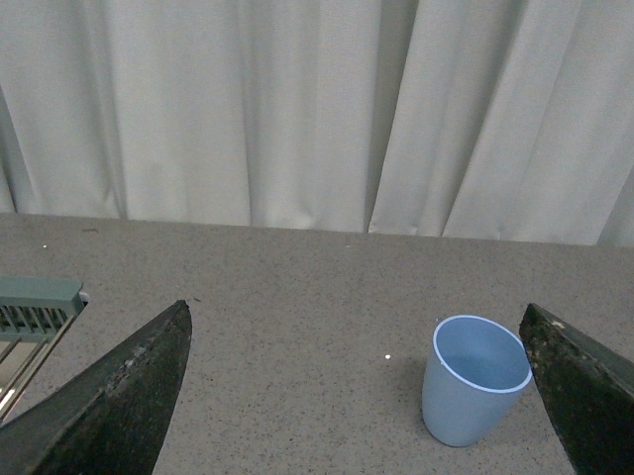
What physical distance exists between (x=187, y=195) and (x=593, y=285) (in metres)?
0.634

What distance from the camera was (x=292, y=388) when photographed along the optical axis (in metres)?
0.400

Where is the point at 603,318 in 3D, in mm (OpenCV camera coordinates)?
(383, 100, 521)

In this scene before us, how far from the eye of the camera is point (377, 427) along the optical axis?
37.2 centimetres

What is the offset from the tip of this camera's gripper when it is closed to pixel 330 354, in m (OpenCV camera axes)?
(0.005, 0.106, 0.338)

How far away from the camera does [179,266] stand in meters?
0.554

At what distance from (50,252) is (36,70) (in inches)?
9.82

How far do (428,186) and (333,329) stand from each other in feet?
0.922

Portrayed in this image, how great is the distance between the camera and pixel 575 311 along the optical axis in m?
0.531

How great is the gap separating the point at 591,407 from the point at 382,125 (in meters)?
0.531

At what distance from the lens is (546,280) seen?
0.584 metres

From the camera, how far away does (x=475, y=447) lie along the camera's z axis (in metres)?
0.363

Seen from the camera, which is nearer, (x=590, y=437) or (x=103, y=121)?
(x=590, y=437)

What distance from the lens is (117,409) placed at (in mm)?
69

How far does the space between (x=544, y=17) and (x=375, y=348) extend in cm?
44.3

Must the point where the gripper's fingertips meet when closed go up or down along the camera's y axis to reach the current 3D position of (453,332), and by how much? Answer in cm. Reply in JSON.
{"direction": "down", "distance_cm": 6.2}

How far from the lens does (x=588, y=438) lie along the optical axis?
77mm

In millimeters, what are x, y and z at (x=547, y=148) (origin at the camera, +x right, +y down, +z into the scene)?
(340, -139, 578)

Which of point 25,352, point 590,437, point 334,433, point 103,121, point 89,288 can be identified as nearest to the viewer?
point 590,437

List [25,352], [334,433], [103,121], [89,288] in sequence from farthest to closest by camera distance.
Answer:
[103,121] → [89,288] → [25,352] → [334,433]

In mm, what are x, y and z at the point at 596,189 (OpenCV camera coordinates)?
(438, -84, 611)

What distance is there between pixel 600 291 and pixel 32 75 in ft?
2.794

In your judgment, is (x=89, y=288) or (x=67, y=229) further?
(x=67, y=229)

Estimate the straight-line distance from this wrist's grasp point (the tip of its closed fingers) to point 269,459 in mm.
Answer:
297

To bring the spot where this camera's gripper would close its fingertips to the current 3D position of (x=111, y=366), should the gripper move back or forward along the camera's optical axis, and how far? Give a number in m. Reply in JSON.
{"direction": "back", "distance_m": 0.029}

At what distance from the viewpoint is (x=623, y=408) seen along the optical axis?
2.72 inches
